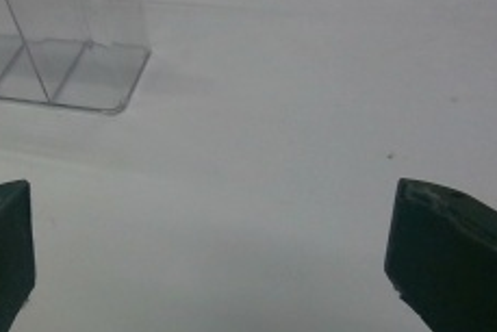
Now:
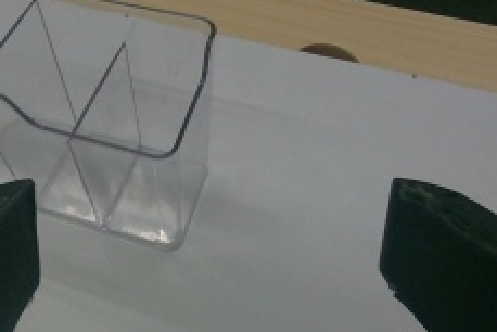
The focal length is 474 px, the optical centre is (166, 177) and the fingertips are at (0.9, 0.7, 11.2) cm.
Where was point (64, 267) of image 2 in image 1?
[17, 139]
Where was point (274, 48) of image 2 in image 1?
out of view
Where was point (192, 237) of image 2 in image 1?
[135, 103]
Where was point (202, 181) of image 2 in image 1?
[145, 61]
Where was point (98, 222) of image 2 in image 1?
[47, 100]
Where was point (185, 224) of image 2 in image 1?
[128, 93]
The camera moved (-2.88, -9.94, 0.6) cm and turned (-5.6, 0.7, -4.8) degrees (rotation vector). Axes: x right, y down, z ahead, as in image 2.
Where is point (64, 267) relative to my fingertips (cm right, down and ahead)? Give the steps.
Same point in image 1: (17, 139)
Lens distortion: small
With the camera's turn undone = (17, 139) rotated by (5.6, -0.7, 4.8) degrees = (14, 79)
Parallax in y = 79 - 267 = -188 px
Pixels from centre = 79 - 177 = -98 px
Depth = (focal length * move down - pixels from centre * move ahead) / parallax = (474 * (-9.94) - (-98) * 0.6) / (-188) = (-4711.56 - (-58.8)) / (-188) = -4652.76 / (-188) = 24.7 cm
Right of the camera = (x - centre x) * depth / focal length = (64 - 166) * 24.7 / 474 = -5.3 cm
Down from the camera = (y - centre y) * depth / focal length = (267 - 177) * 24.7 / 474 = 4.7 cm
From the fingertips = (right, down, depth) - fingertips = (-5.3, 4.7, 24.7) - (0.9, 0.7, 11.2) = (-6.2, 4.0, 13.5) cm
Would the fingertips close on that exact spot? no
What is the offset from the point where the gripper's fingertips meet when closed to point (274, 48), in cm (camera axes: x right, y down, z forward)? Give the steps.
Same point in image 1: out of view, so can't triangulate
Depth ~ 31.6 cm
Right of the camera = (x - centre x) * depth / focal length = (274 - 166) * 31.6 / 474 = 7.2 cm
Down from the camera = (y - centre y) * depth / focal length = (48 - 177) * 31.6 / 474 = -8.6 cm
From the fingertips = (right, down, depth) - fingertips = (7.2, -8.6, 31.6) - (0.9, 0.7, 11.2) = (6.3, -9.3, 20.4) cm
Would the fingertips close on that exact spot? no
